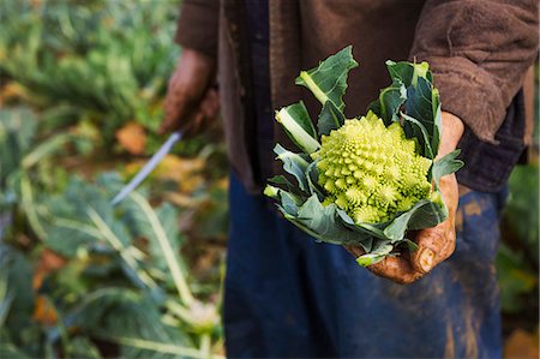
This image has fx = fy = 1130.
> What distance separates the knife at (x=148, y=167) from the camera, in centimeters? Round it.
165 cm
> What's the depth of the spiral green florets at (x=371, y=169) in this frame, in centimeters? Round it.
104 cm
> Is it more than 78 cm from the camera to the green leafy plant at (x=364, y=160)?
Yes
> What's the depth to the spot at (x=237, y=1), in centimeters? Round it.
141 cm
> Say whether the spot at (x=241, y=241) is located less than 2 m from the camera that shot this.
Yes
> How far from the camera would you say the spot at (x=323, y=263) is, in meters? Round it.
1.43 m
